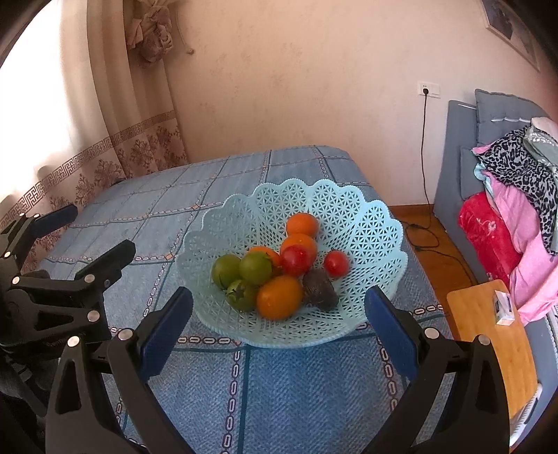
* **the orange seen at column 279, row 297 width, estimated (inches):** 1.7
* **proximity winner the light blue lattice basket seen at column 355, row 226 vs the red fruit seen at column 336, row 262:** red fruit
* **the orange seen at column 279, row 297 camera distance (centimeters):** 17.0
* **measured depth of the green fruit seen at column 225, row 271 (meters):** 0.190
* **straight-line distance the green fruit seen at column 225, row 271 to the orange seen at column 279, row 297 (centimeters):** 5.6
